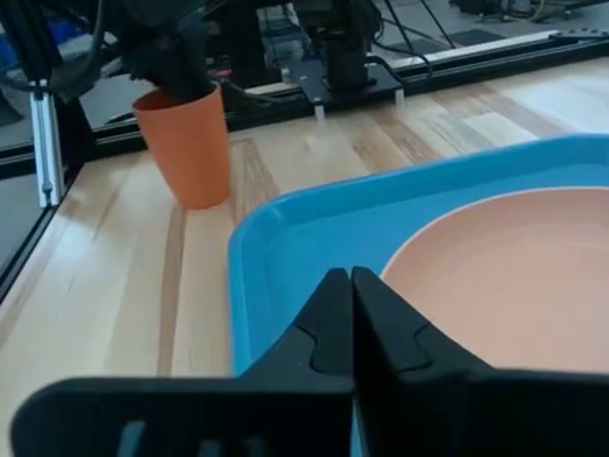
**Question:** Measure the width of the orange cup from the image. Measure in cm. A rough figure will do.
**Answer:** 7 centimeters

